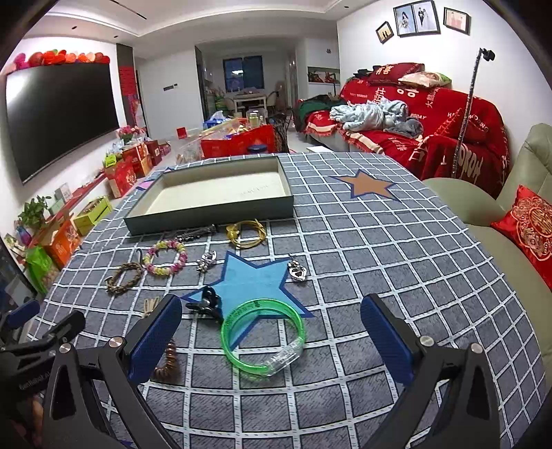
1. I'm trying to figure out if the blue star located at [252, 276] or the tray located at [210, 207] is closer to the camera. Which?
Between the blue star located at [252, 276] and the tray located at [210, 207], the one more in the foreground is the blue star.
2. Please give distance of the blue star located at [252, 276] from the tray located at [210, 207].
distance from the blue star located at [252, 276] to the tray located at [210, 207] is roughly 12.9 centimetres
3. distance from camera to the surface at [353, 315]?
The camera's distance to the surface at [353, 315] comes out to 18.7 centimetres.
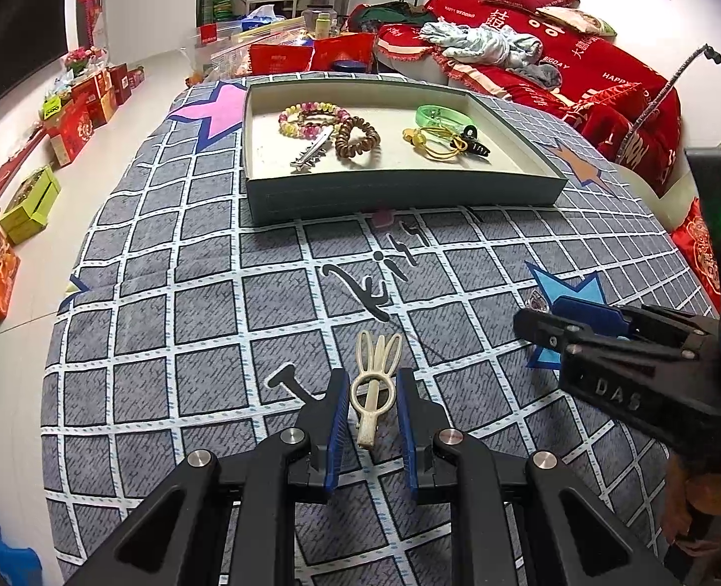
4. I'm trying to figure out if the silver clip located at [313, 153] or the surface at [306, 189] is closer to the camera. Which?
Between the silver clip located at [313, 153] and the surface at [306, 189], the one more in the foreground is the surface at [306, 189].
5. Please give distance of the silver clip located at [313, 153] from the green tray located at [405, 192].
distance from the silver clip located at [313, 153] to the green tray located at [405, 192] is roughly 8.9 centimetres
6. distance from camera to the cream hair clip located at [374, 386]?
The camera's distance to the cream hair clip located at [374, 386] comes out to 12.5 centimetres.
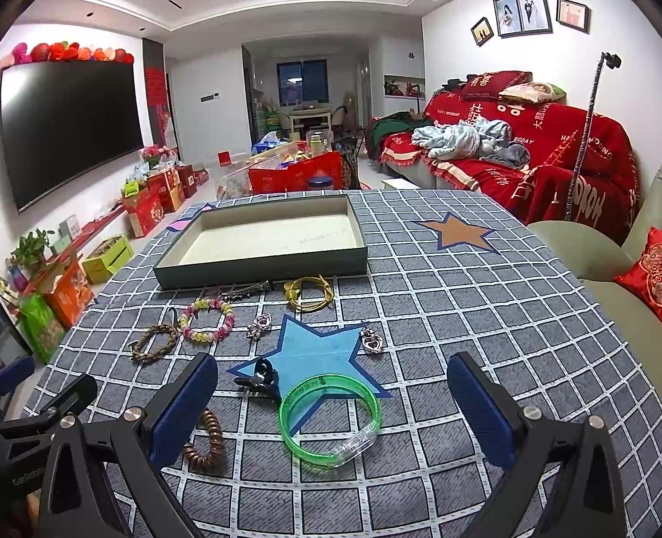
7. I'm trying to figure out if the surface at [278, 481] or the red-covered sofa located at [538, 153] is closer to the camera. Which?
Between the surface at [278, 481] and the red-covered sofa located at [538, 153], the one more in the foreground is the surface at [278, 481].
8. Please give distance of the empty grey-green tray located at [259, 265] from the red-covered sofa located at [538, 153].
distance from the empty grey-green tray located at [259, 265] to the red-covered sofa located at [538, 153] is roughly 175.5 centimetres
9. distance from camera to the empty grey-green tray located at [259, 265]?
The camera's distance to the empty grey-green tray located at [259, 265] comes out to 32.3 centimetres.
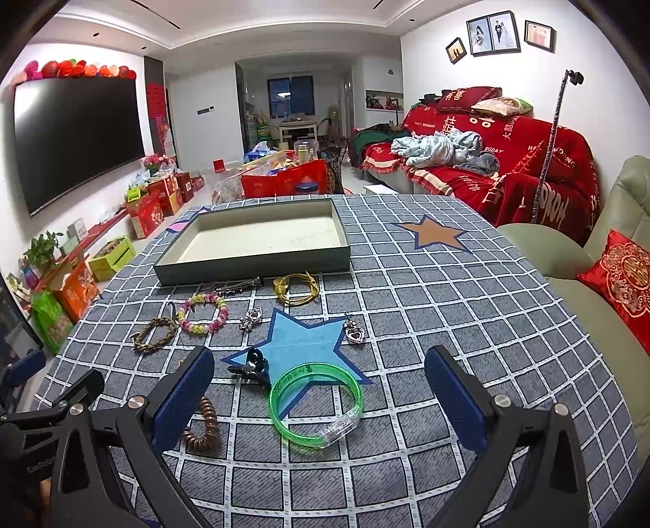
10. I'm trying to figure out if the empty grey tray located at [260, 260] or the checked desk located at [467, 325] is closer to the camera. Which?
Between the empty grey tray located at [260, 260] and the checked desk located at [467, 325], the one more in the foreground is the checked desk.
11. Please give distance of the surface at [360, 83] from the checked desk located at [467, 325].
distance from the surface at [360, 83] to the checked desk located at [467, 325] is roughly 524.1 centimetres
12. distance from camera to the surface at [237, 143]?
The camera's distance to the surface at [237, 143] comes out to 420.4 centimetres.
